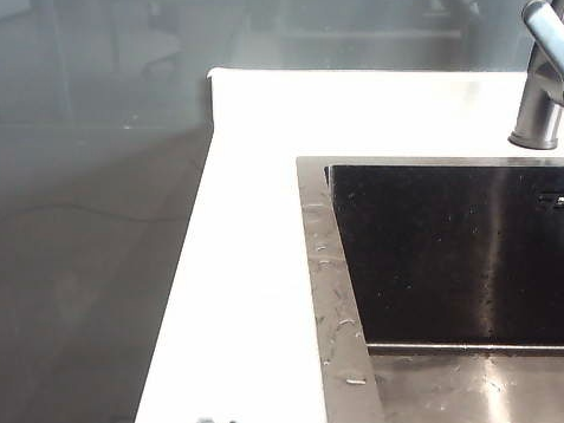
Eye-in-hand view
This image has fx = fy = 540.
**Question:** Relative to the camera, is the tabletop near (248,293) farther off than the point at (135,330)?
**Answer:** Nope.

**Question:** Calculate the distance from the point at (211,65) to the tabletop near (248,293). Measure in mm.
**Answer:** Around 367 millimetres.

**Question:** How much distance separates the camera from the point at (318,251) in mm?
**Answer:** Estimated at 343 millimetres.

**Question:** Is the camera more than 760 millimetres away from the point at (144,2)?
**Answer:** Nope.

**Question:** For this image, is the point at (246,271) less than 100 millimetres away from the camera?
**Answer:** Nope.

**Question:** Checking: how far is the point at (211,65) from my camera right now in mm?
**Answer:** 601 millimetres, roughly.

